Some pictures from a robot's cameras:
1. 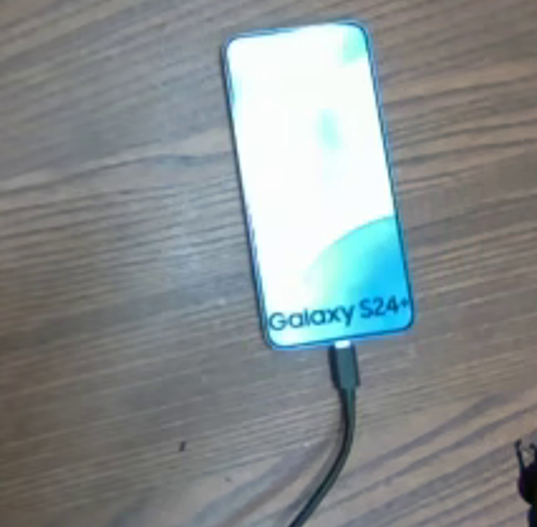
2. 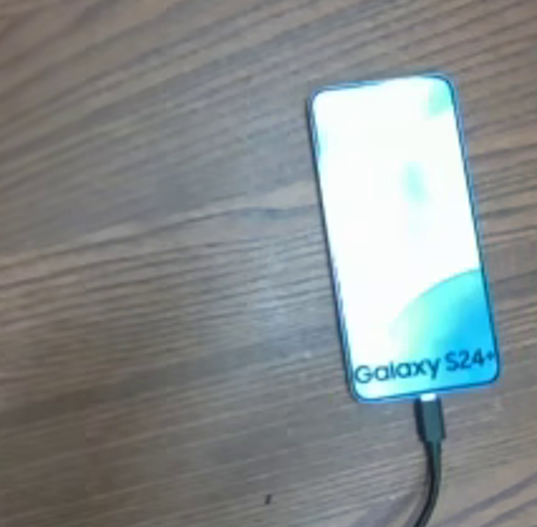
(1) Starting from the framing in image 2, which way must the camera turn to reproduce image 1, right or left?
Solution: right
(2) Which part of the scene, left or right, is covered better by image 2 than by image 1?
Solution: left
